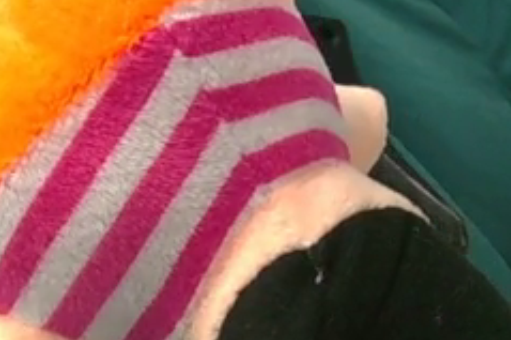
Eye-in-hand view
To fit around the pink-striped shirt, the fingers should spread 3.1 centimeters.
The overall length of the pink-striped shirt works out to 7.0 centimeters.
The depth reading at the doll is 13.0 centimeters.
